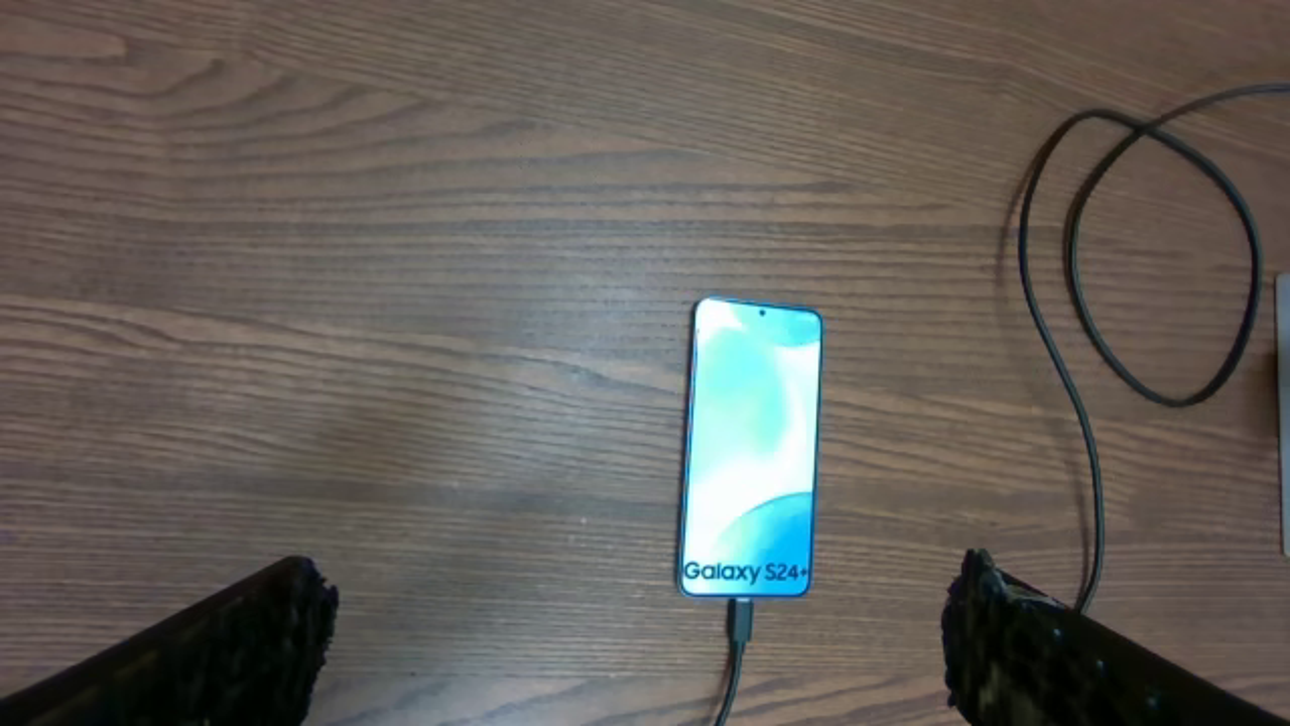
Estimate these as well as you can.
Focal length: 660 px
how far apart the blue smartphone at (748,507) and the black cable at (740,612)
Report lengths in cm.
5.5 cm
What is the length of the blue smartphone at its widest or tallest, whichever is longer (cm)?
15.7 cm
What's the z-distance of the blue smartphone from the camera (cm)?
34.9 cm
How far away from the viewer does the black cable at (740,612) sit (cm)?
34.6 cm
